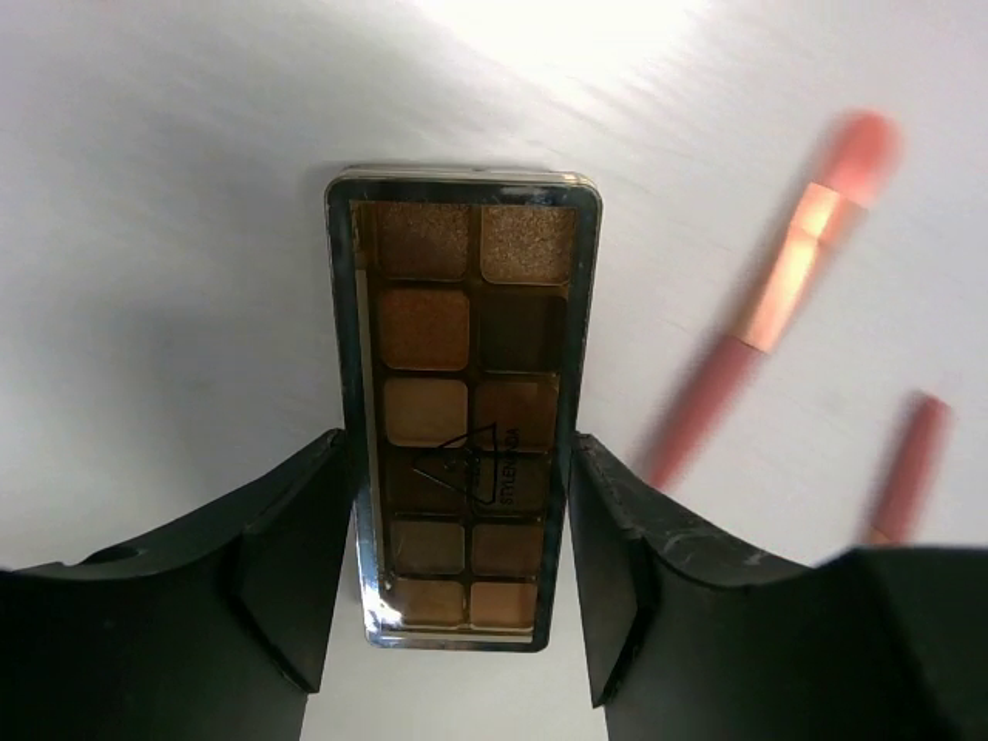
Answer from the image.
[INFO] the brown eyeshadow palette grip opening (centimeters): 5
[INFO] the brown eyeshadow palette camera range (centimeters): 14
